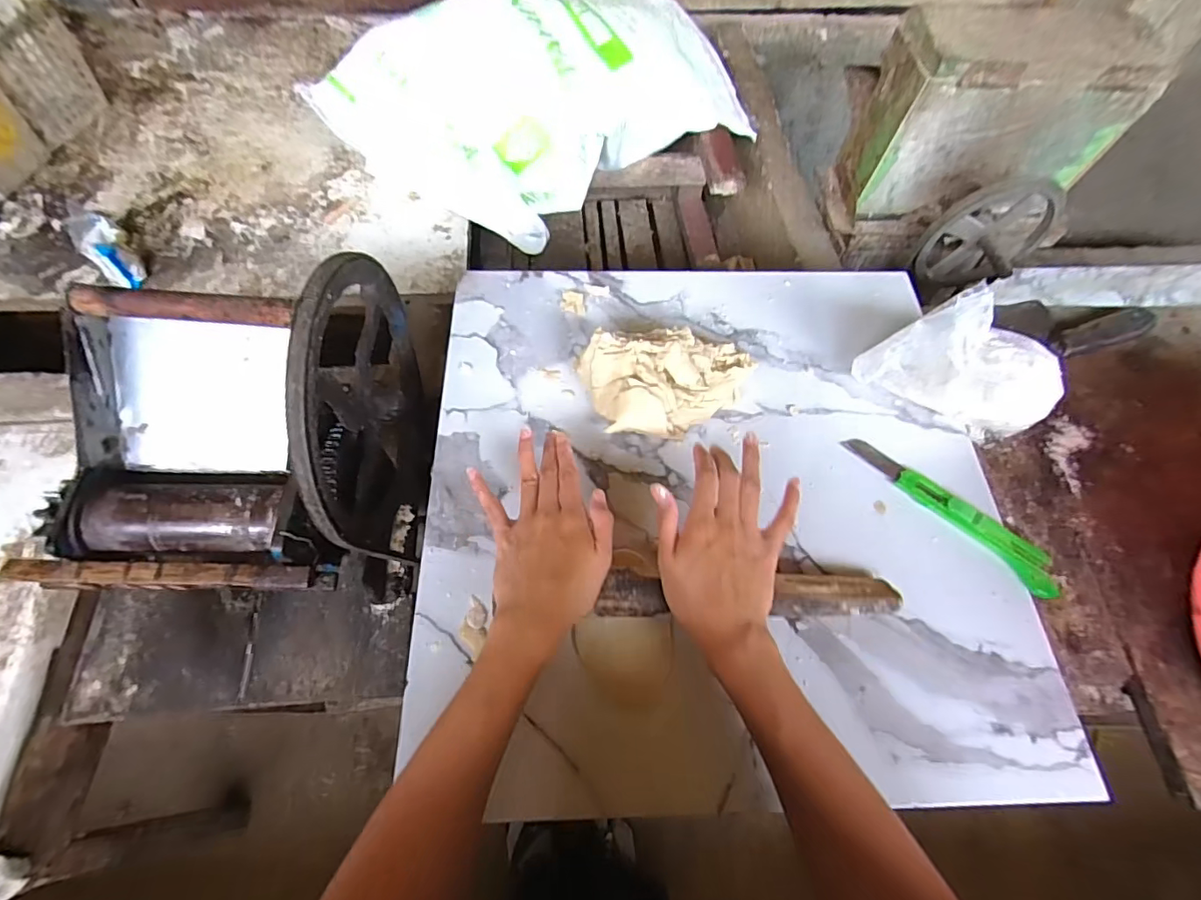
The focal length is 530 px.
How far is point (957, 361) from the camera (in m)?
0.436
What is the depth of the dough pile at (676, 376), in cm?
47.9
